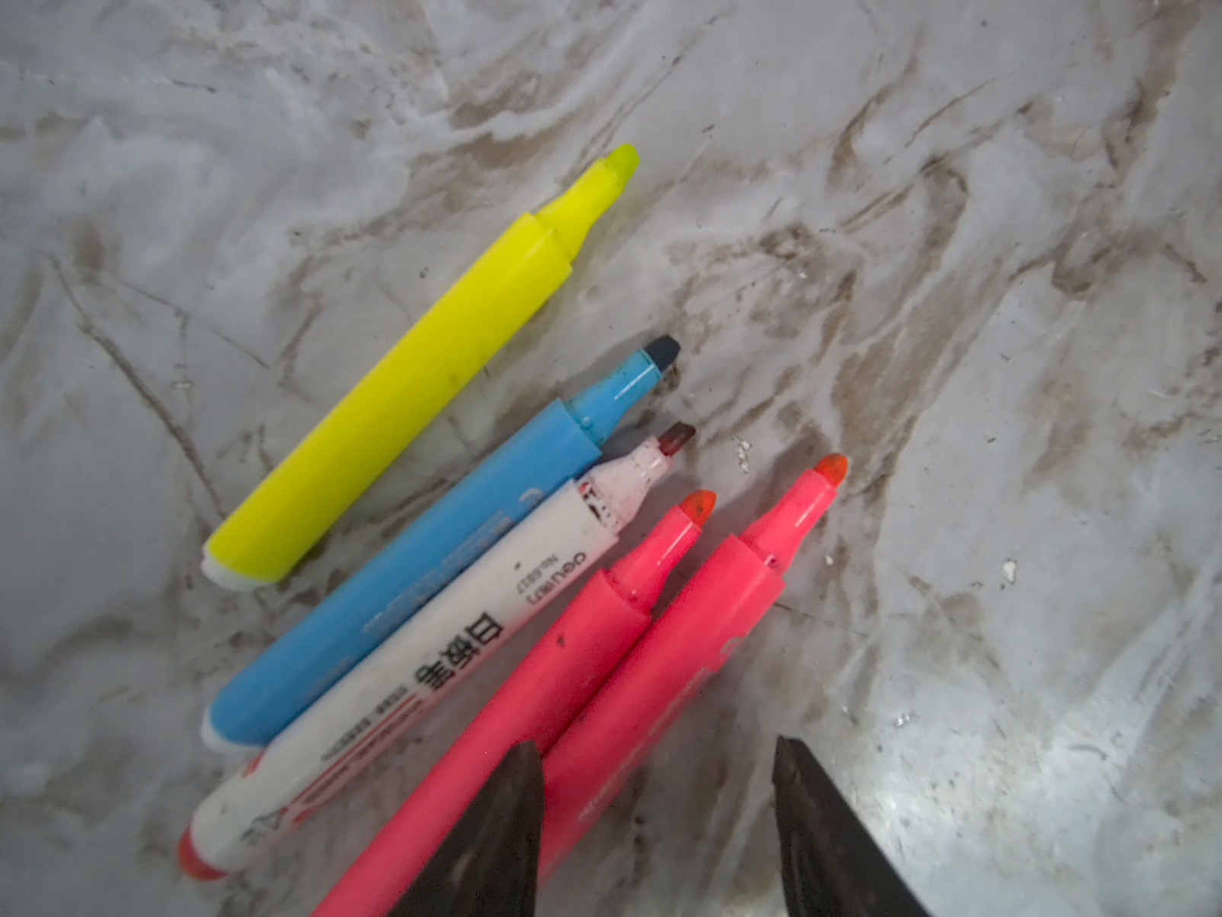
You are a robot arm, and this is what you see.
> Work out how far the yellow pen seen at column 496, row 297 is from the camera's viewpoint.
10.7 cm.
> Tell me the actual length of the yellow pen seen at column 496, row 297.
12.2 cm.
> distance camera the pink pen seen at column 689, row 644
9.8 cm.
